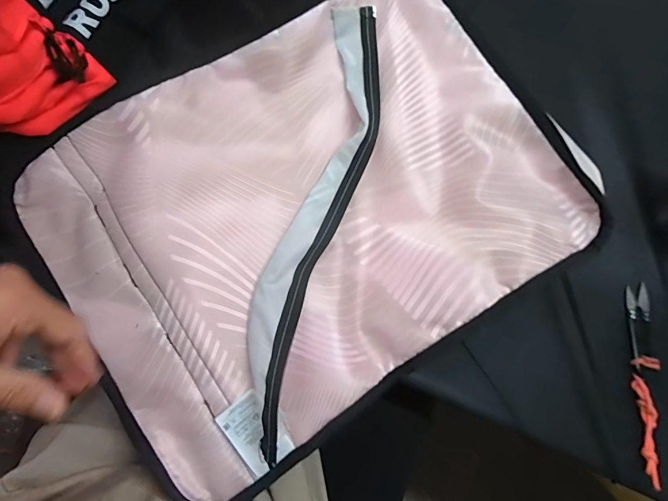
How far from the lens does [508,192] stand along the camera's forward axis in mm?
394

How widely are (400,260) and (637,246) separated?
0.282 m

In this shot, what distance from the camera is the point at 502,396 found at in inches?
16.29

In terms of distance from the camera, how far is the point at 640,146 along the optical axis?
1.673 feet

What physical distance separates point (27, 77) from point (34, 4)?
0.074 meters

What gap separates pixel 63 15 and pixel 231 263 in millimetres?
340

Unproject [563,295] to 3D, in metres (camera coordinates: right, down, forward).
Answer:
(0.245, 0.046, 0.438)

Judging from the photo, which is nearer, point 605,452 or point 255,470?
point 255,470

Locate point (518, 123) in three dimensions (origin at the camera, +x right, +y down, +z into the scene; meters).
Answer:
(0.185, -0.131, 0.396)

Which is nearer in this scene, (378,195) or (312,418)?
(312,418)

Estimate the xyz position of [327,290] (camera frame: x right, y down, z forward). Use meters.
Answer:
(-0.009, 0.038, 0.377)

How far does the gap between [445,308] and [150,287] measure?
0.896 feet

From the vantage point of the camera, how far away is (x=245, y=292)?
356 mm

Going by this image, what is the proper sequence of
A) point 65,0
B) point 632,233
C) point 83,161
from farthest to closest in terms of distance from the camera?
point 632,233 → point 65,0 → point 83,161

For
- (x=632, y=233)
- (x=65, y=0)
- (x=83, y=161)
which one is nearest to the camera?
(x=83, y=161)

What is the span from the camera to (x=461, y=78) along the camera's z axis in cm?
40.1

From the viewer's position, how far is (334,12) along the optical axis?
0.380 metres

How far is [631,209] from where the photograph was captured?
46.4cm

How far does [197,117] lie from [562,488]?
4.692ft

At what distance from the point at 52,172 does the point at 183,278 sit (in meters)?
0.155

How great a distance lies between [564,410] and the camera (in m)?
0.427

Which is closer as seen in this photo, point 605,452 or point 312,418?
point 312,418

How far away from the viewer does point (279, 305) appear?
34.6 centimetres
